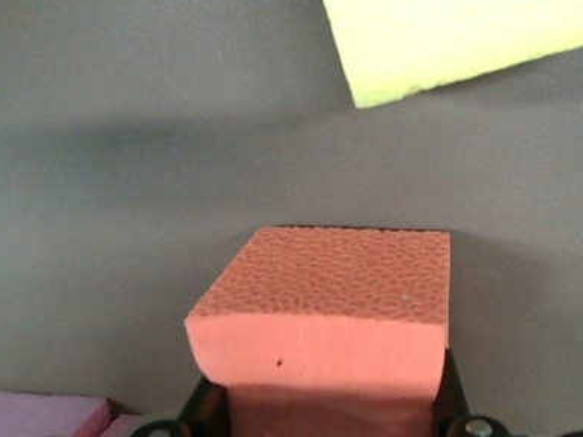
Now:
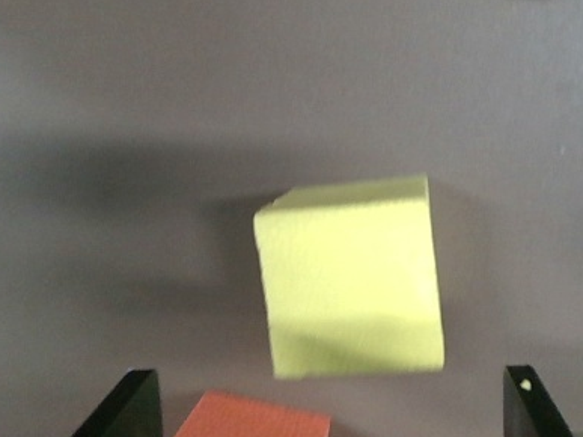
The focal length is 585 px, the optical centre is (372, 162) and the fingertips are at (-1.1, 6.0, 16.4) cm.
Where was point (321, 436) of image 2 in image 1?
[441, 252]
